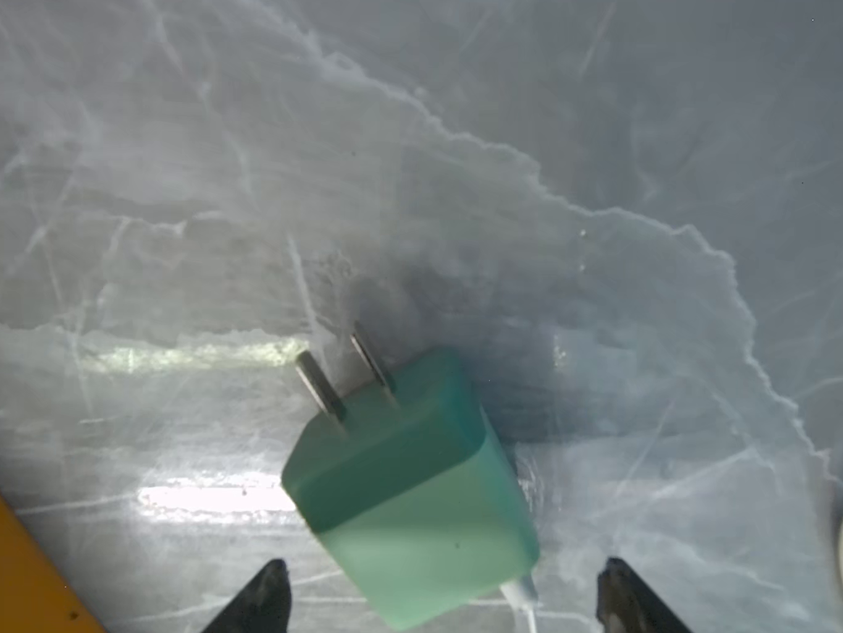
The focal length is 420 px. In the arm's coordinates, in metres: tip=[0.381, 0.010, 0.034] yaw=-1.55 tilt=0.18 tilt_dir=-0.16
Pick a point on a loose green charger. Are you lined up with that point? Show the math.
Loose green charger: at (411, 491)
Where the gripper would land: (448, 582)
Gap right in the picture ≈ -0.007 m
Gap up in the picture ≈ 0.025 m
Picture right, in the arm's axes = (cos(yaw), sin(yaw)) = (cos(-1.55), sin(-1.55)) = (0.021, -1.000)
Picture up, in the arm's axes = (-sin(yaw), cos(yaw)) = (1.000, 0.021)
Move = gap right × picture right + gap up × picture up = -0.007 × (0.021, -1.000) + 0.025 × (1.000, 0.021) = (0.025, 0.008) m
New position = tip + move = (0.381, 0.010) + (0.025, 0.008) = (0.406, 0.018) m
Distance to move = √(0.025² + 0.008²) = 0.026 m
Lined up (within 0.02 m)? 0.026 ≥ 0.02, so no
